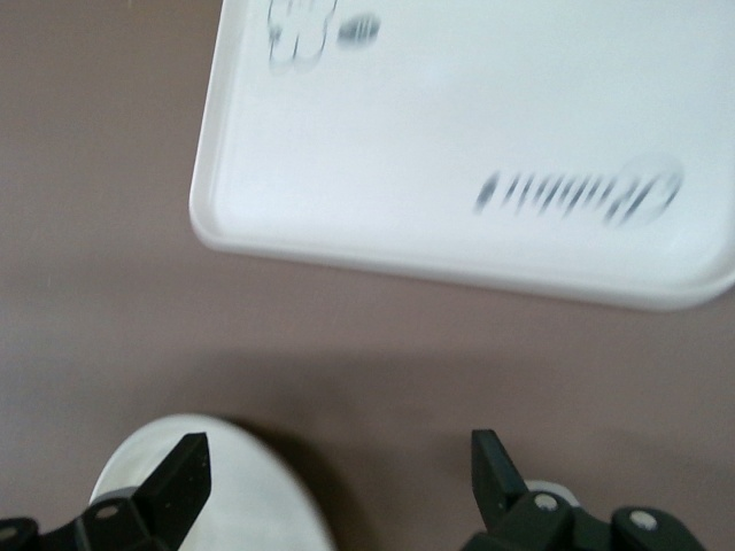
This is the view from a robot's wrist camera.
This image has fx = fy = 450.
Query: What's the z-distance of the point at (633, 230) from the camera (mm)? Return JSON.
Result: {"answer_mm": 196}
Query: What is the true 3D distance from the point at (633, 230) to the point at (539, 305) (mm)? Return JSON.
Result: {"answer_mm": 53}
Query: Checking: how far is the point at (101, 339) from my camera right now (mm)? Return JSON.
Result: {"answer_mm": 338}
